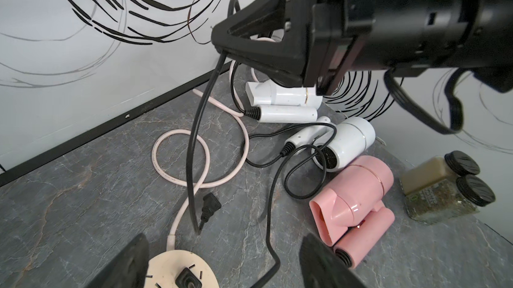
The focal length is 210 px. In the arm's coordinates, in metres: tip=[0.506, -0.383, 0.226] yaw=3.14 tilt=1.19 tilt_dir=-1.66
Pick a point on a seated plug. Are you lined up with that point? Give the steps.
Seated plug: pixel (186, 279)
Where the gripper would land, going straight down: (195, 282)
Gap right in the image ≈ -0.009 m
Gap up in the image ≈ 0.002 m
Image right, in the arm's axes = (cos(yaw), sin(yaw)) = (cos(3.14), sin(3.14)) = (-1.000, 0.002)
Image up, in the arm's axes = (-sin(yaw), cos(yaw)) = (-0.002, -1.000)
Move = gap right × image right + gap up × image up = -0.009 × (-1.000, 0.002) + 0.002 × (-0.002, -1.000) = (0.009, -0.002) m
Goal = tip + move = (0.506, -0.383) + (0.009, -0.002) = (0.515, -0.385) m
Distance to move = √(0.009² + (-0.002)²) = 0.009 m
Lined up (within 0.02 m)? 0.009 < 0.02, so yes
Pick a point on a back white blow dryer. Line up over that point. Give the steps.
Back white blow dryer: pixel (280, 97)
Where the gripper would land, going straight down: (195, 282)
Gap right in the image ≈ 0.149 m
Gap up in the image ≈ 0.292 m
Image right, in the arm's axes = (cos(yaw), sin(yaw)) = (cos(3.14), sin(3.14)) = (-1.000, 0.002)
Image up, in the arm's axes = (-sin(yaw), cos(yaw)) = (-0.002, -1.000)
Move = gap right × image right + gap up × image up = 0.149 × (-1.000, 0.002) + 0.292 × (-0.002, -1.000) = (-0.150, -0.292) m
Goal = tip + move = (0.506, -0.383) + (-0.150, -0.292) = (0.356, -0.675) m
Distance to move = √((-0.150)² + (-0.292)²) = 0.328 m
Lined up already (within 0.02 m)? 0.328 ≥ 0.02, so no
